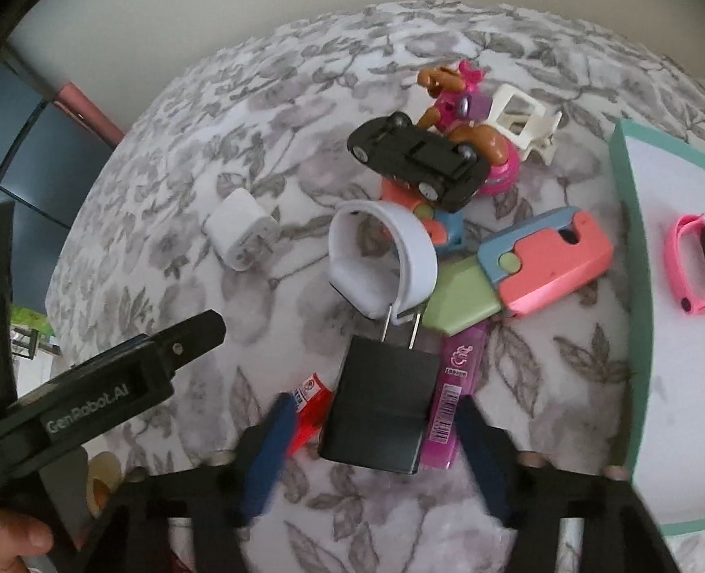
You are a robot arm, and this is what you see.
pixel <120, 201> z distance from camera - 36.6 centimetres.
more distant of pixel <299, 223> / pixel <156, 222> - Pixel <156, 222>.
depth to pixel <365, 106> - 22.8 centimetres.
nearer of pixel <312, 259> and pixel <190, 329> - Pixel <190, 329>.
